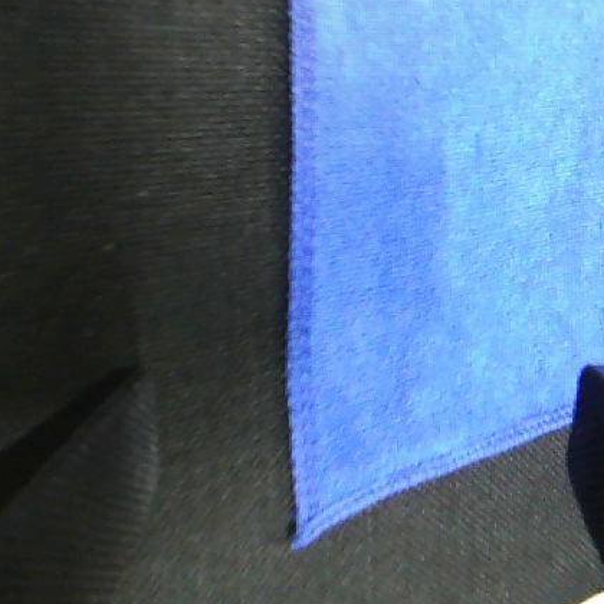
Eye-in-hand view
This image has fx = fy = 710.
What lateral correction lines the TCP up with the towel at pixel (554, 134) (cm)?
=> It comes to 4.9 cm to the right.
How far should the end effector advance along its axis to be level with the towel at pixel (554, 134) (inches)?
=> 2.9 in from the fingertips.
